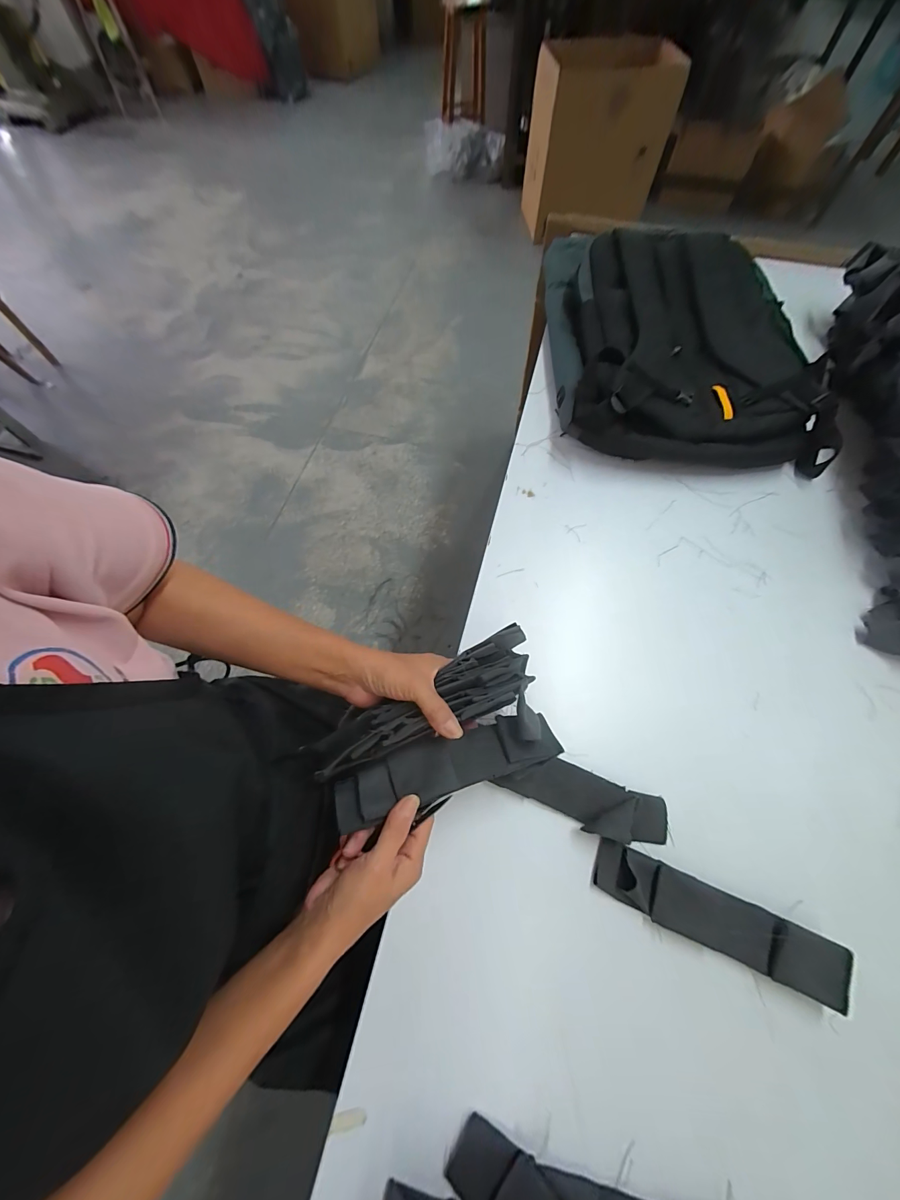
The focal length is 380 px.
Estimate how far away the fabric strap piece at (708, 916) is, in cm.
33.1
